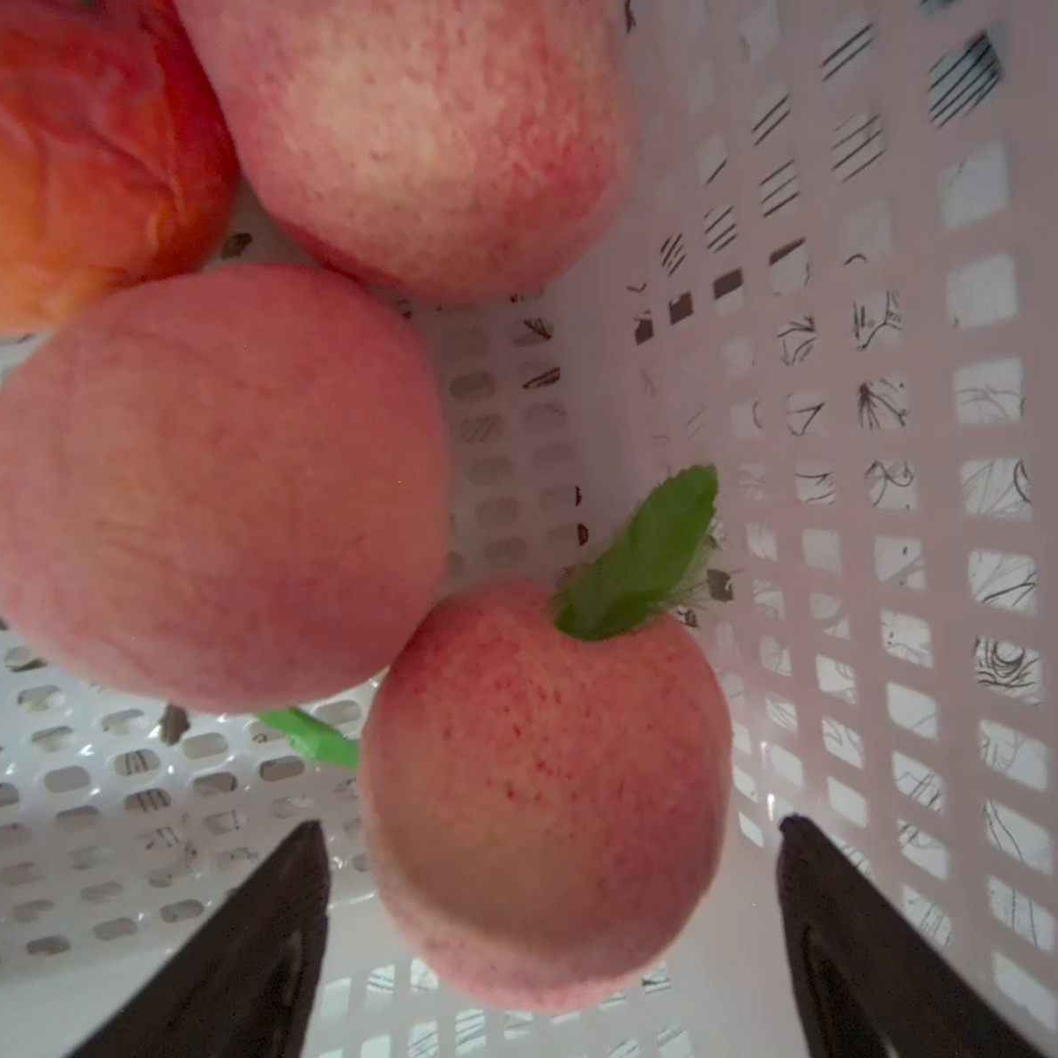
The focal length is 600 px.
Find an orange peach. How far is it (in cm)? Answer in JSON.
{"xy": [429, 122], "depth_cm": 7.8}
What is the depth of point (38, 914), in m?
0.146
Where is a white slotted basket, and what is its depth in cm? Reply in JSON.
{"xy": [929, 295], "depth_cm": 7.9}
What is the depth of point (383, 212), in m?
0.086
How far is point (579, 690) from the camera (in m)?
0.097
